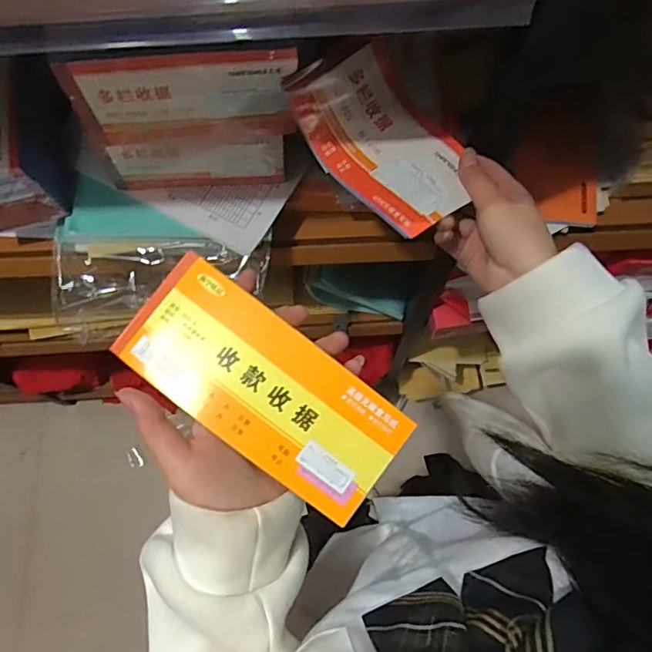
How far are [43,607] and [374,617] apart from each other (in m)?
1.386

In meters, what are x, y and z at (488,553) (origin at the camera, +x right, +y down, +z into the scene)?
(0.094, 0.132, 0.299)

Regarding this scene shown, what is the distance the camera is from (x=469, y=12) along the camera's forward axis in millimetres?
308

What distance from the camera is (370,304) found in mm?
846

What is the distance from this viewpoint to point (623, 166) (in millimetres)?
554

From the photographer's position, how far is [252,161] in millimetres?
516

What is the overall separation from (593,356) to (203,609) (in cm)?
27.5

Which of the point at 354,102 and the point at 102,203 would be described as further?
the point at 102,203

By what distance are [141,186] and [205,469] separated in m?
0.356

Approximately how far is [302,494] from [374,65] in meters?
0.336

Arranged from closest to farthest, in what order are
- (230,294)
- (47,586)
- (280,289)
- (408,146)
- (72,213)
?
(230,294)
(408,146)
(72,213)
(280,289)
(47,586)

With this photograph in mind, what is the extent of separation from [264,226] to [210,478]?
31.4 cm

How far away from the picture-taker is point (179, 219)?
53.6 centimetres

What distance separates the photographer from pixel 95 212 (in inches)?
21.19

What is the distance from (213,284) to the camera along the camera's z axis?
30.7 centimetres

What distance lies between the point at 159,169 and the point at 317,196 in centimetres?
16.3

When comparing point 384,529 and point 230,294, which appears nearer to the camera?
point 230,294

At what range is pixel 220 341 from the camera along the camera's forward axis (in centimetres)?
30.1

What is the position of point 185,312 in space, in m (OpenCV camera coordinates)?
(-0.083, -0.008, 0.304)

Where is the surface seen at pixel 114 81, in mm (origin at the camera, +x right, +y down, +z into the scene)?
(-156, -181, 379)

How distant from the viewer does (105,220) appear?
540mm

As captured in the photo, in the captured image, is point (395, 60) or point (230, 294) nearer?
point (230, 294)

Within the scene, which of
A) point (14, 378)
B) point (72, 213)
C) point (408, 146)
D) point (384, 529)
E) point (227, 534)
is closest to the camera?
point (227, 534)
